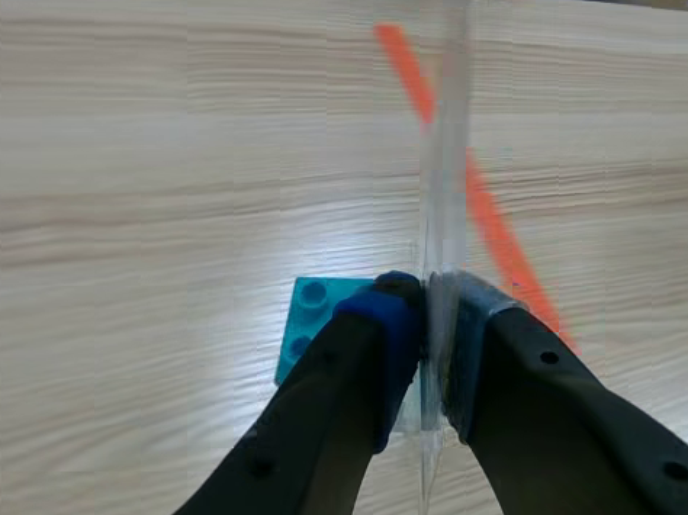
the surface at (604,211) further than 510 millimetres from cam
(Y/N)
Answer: N.
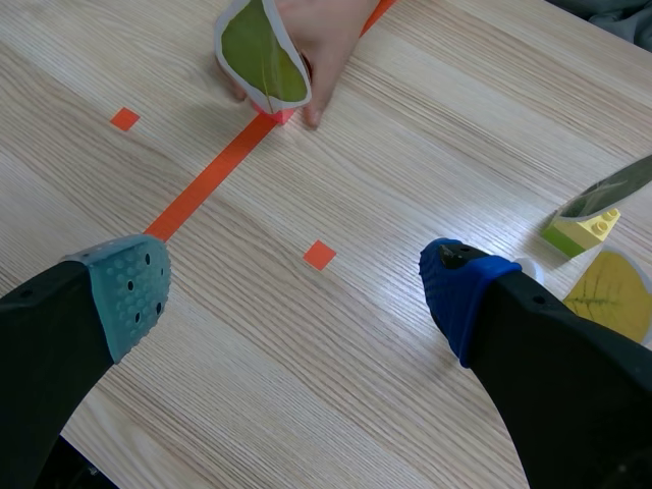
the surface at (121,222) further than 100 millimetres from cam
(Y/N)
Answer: Y.
